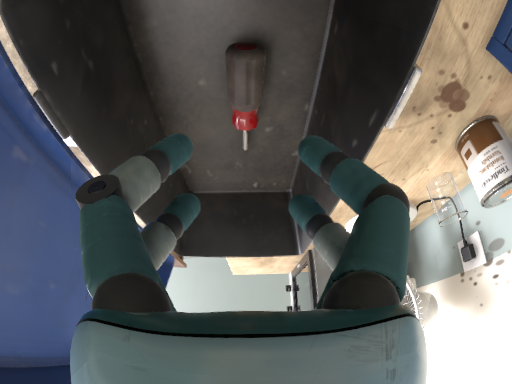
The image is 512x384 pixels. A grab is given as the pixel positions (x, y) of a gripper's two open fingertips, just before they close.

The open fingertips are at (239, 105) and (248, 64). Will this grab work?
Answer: No

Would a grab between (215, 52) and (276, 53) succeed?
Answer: Yes

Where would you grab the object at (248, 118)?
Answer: [[217, 83], [272, 82]]

